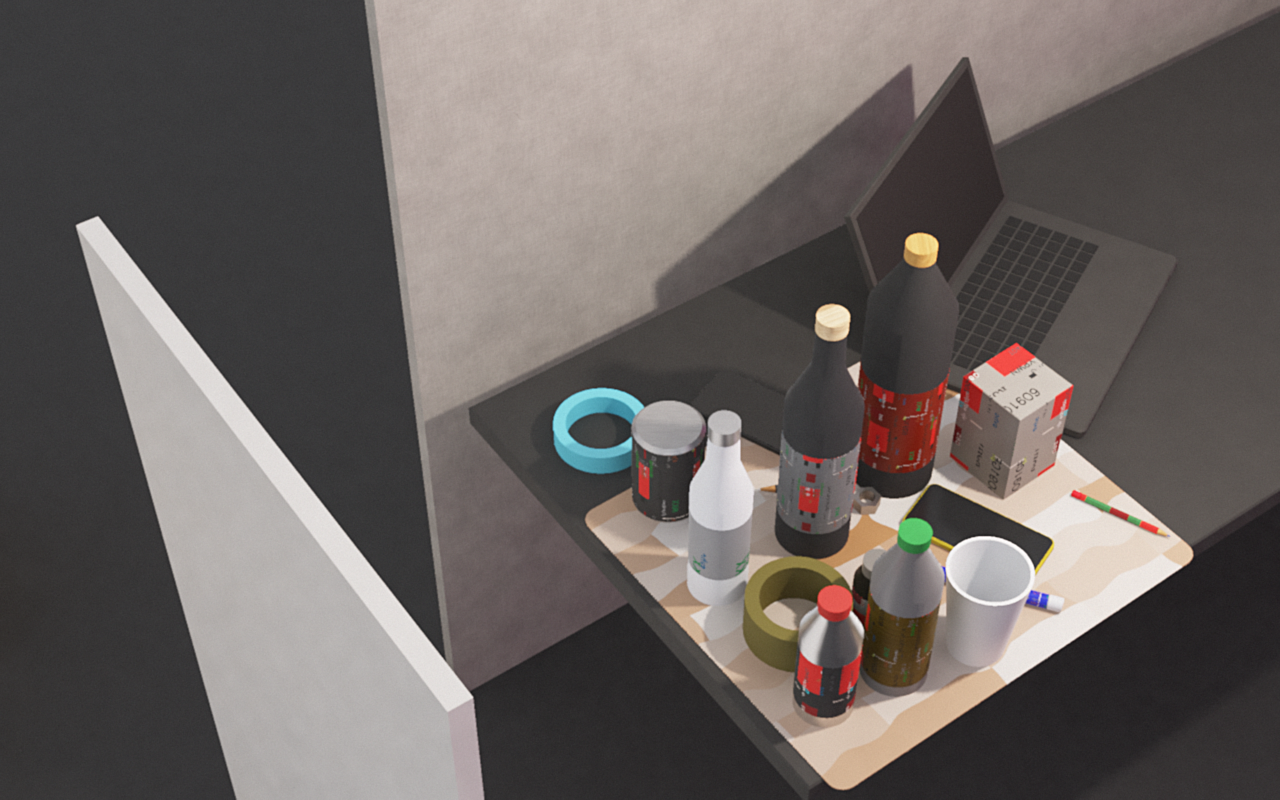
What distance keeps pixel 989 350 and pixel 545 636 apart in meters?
0.82

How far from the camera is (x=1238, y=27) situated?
2.73 metres

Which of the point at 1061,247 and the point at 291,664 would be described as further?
the point at 1061,247

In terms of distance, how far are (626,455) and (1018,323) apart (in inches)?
19.03

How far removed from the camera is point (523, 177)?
203.9 cm

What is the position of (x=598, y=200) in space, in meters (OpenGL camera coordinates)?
(-0.046, 0.223, -2.134)

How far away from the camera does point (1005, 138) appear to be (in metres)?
2.55

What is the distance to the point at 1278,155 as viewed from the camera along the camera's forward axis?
2.37 meters

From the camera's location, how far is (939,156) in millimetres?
2140

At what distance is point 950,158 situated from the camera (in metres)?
2.16

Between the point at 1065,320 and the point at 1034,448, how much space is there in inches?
9.89

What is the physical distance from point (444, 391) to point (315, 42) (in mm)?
1639

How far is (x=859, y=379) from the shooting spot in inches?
75.01

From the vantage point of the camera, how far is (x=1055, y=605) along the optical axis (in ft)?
6.11

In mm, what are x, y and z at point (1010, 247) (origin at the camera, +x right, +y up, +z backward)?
(432, 178, -2226)

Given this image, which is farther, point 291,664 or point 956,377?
point 956,377

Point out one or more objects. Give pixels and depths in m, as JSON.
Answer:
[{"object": "pencil", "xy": [1118, 513], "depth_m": 1.952}]
